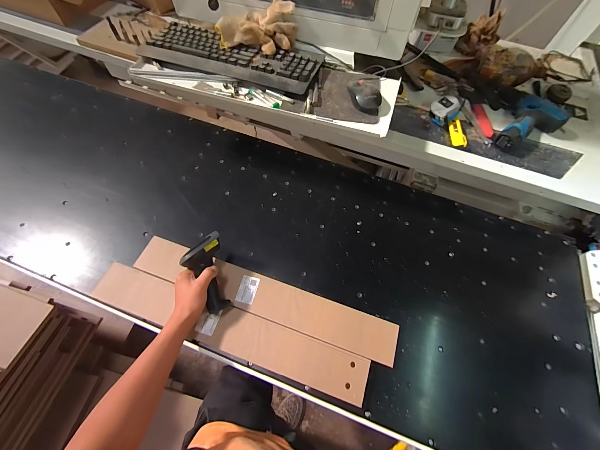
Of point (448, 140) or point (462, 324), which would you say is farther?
point (448, 140)

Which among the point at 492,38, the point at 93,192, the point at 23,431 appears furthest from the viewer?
the point at 23,431

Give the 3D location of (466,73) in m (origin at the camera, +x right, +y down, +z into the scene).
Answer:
(0.511, -0.464, 0.807)

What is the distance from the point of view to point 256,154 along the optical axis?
814 mm

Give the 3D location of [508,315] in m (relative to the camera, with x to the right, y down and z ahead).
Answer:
(0.487, 0.210, 0.615)

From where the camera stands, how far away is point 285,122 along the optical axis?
1139 mm

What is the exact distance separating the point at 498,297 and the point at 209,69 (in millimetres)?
880

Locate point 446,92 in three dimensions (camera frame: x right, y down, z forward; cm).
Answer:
(43.5, -39.1, 77.8)

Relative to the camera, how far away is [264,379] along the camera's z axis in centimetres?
55.9

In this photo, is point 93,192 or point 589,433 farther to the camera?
point 93,192

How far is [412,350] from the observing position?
57.7 centimetres

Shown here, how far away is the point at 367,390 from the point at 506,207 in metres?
0.937

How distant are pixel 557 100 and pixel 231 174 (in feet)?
3.286

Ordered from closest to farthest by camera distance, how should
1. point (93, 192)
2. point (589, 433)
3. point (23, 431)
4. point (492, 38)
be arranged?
point (589, 433) < point (93, 192) < point (492, 38) < point (23, 431)

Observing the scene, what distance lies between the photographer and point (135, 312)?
59.4 cm

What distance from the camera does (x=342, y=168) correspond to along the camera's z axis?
31.67 inches

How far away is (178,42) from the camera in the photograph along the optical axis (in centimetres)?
66.3

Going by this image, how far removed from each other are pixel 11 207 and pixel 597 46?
1.915 m

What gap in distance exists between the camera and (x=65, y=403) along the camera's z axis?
103.6cm

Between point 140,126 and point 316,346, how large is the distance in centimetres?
84.9

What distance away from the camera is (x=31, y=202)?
72.6 cm

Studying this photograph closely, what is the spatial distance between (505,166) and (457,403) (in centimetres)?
55.3
